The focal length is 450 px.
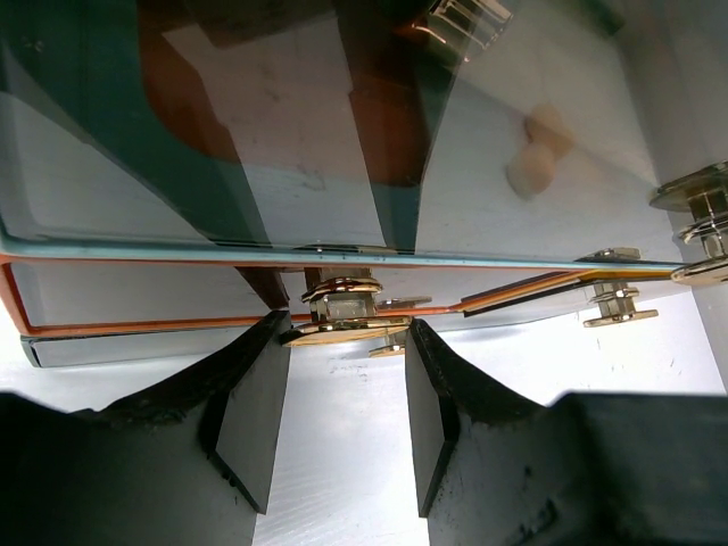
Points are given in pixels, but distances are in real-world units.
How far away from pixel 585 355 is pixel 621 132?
38.1 cm

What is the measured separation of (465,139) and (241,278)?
60 mm

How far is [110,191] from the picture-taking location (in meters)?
0.068

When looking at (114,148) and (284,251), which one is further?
(284,251)

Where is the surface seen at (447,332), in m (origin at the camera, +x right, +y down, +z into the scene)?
(0.061, 0.040, 0.325)

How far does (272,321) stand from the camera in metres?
0.127

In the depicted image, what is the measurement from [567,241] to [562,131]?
59 mm

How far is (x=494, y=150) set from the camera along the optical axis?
82mm

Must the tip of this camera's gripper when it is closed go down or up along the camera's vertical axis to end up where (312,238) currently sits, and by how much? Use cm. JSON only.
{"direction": "up", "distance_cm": 2.5}

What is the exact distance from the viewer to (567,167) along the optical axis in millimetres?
94

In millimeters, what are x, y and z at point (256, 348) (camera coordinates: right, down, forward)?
(-24, 16, 101)

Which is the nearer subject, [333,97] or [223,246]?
[333,97]

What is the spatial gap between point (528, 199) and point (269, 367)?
0.069m

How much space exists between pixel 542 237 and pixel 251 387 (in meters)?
0.089

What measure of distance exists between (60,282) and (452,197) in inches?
3.23

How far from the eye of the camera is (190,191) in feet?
0.238

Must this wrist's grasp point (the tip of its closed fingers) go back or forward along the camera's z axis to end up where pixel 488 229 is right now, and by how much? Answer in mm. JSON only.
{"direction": "back", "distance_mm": 37}

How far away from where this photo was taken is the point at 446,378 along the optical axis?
91mm

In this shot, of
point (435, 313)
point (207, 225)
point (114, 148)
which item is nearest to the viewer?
point (114, 148)

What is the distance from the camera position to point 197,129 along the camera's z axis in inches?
2.40

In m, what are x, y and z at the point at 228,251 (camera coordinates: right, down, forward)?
(-0.028, -0.005, 0.091)

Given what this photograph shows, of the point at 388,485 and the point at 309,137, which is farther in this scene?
the point at 309,137

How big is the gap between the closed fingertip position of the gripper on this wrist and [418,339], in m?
0.035

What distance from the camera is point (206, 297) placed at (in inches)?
4.70

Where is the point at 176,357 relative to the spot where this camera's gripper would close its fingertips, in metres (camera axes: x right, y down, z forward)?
(-0.085, 0.023, 0.068)

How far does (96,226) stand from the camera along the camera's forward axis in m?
0.075

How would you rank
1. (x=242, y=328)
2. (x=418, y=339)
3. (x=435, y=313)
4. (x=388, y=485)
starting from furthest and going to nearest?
(x=435, y=313)
(x=242, y=328)
(x=418, y=339)
(x=388, y=485)
